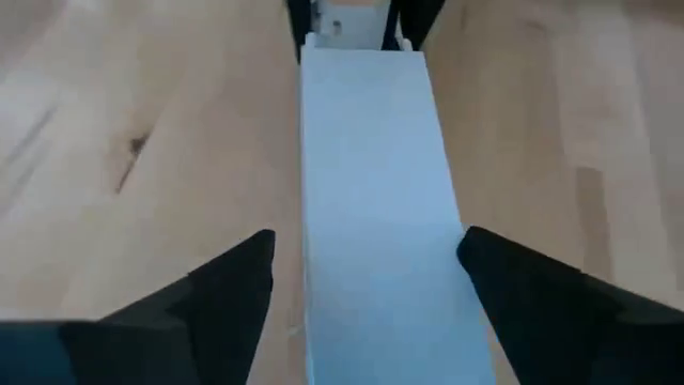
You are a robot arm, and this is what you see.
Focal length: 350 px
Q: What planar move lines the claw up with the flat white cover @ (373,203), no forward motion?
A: 0 mm right, then 14 mm up
